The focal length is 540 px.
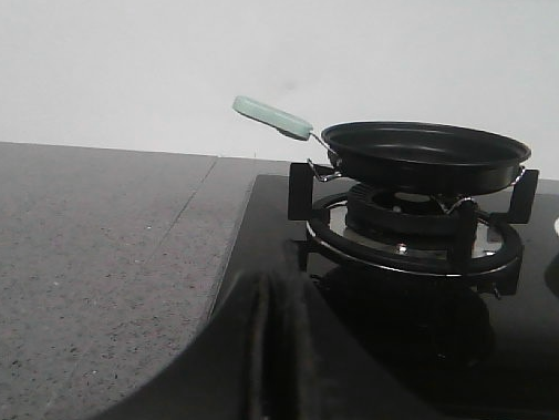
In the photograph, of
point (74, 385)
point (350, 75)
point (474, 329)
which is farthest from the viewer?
point (350, 75)

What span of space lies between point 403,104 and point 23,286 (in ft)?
1.707

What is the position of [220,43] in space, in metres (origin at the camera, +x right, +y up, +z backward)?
(-0.076, 0.215, -0.696)

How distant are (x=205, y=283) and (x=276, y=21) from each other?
0.423 m

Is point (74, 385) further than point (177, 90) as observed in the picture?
No

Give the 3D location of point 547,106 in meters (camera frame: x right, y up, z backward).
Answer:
(0.350, 0.135, -0.710)

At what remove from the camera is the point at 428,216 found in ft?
1.361

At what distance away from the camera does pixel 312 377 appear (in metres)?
0.079

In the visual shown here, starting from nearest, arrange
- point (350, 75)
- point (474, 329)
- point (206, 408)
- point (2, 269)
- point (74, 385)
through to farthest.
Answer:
point (206, 408), point (74, 385), point (474, 329), point (2, 269), point (350, 75)

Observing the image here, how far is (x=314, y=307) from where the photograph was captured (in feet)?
0.343

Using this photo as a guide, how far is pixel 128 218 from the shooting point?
0.496 m

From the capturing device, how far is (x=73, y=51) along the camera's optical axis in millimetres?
705

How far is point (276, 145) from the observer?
0.742 meters

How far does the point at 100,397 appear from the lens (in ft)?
0.864

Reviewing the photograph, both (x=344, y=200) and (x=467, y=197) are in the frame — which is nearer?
(x=467, y=197)

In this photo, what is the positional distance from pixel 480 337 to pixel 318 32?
475 mm

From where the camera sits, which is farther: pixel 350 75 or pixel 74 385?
pixel 350 75

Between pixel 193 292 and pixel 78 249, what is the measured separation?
0.117 meters

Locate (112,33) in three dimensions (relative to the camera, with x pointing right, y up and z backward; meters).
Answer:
(-0.216, 0.228, -0.696)

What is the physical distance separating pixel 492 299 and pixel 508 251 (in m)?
0.086

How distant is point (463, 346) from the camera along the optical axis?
316 millimetres

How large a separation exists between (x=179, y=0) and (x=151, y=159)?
8.10 inches

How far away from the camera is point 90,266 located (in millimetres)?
398
